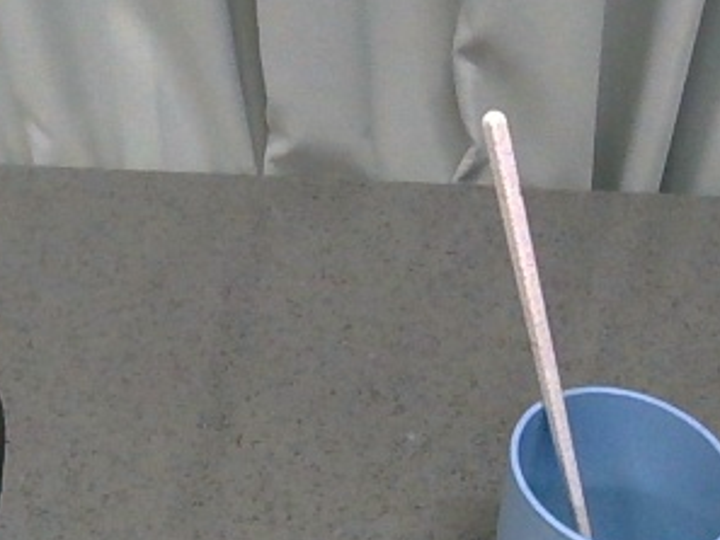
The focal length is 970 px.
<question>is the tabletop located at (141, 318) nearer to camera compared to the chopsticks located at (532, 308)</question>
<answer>No</answer>
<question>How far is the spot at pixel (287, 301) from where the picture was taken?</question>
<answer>57.6 centimetres</answer>
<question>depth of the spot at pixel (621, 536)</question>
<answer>39.5 centimetres</answer>
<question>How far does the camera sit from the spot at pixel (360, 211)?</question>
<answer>66.5 centimetres</answer>
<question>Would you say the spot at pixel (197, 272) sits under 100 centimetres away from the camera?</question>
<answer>Yes</answer>
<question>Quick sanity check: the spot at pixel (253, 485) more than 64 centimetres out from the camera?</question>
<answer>No</answer>
